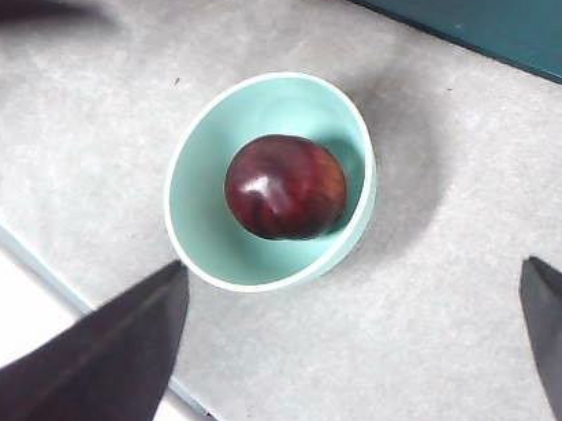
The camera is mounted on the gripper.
Tell me how far the end effector's fingertips are from the bowl at 200,172. 24.1 cm
